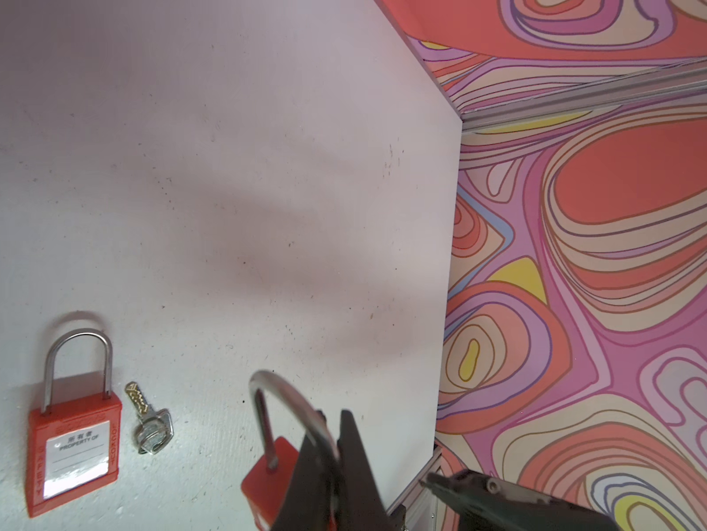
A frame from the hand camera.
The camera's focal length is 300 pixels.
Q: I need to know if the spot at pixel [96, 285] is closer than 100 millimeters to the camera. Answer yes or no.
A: no
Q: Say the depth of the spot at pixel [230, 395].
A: 250 millimeters
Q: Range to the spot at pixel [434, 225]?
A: 597 millimeters
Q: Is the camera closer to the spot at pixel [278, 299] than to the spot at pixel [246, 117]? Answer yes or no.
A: no
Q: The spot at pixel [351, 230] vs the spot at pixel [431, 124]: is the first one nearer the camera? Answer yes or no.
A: yes
